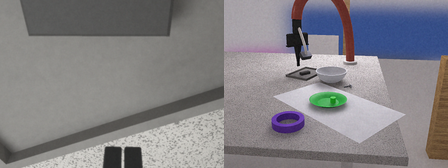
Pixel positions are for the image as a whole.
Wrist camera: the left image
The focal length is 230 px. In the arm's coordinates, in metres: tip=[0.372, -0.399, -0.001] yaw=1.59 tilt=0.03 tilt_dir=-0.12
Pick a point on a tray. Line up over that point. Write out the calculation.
Tray: at (111, 75)
Where the gripper would land: (123, 100)
Gap right in the image ~ -0.007 m
Gap up in the image ~ 0.015 m
Image right, in the arm's axes = (cos(yaw), sin(yaw)) = (cos(1.59), sin(1.59)) = (-0.019, 1.000)
Image up, in the arm's axes = (-sin(yaw), cos(yaw)) = (-1.000, -0.019)
Move = gap right * image right + gap up * image up = -0.007 * (-0.019, 1.000) + 0.015 * (-1.000, -0.019) = (-0.015, -0.007) m
Goal = tip + move = (0.372, -0.399) + (-0.015, -0.007) = (0.357, -0.406) m
Length of the move = sqrt((-0.015)**2 + (-0.007)**2) = 0.017 m
Lined up to begin with (within 0.02 m)? 0.017 < 0.02, so yes
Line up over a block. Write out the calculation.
Block: at (97, 6)
Where the gripper would land: (123, 100)
Gap right in the image ~ -0.010 m
Gap up in the image ~ 0.053 m
Image right, in the arm's axes = (cos(yaw), sin(yaw)) = (cos(1.59), sin(1.59)) = (-0.019, 1.000)
Image up, in the arm's axes = (-sin(yaw), cos(yaw)) = (-1.000, -0.019)
Move = gap right * image right + gap up * image up = -0.010 * (-0.019, 1.000) + 0.053 * (-1.000, -0.019) = (-0.053, -0.011) m
Goal = tip + move = (0.372, -0.399) + (-0.053, -0.011) = (0.319, -0.410) m
Length of the move = sqrt((-0.053)**2 + (-0.011)**2) = 0.054 m
Lined up to begin with (within 0.02 m)? 0.054 >= 0.02, so no
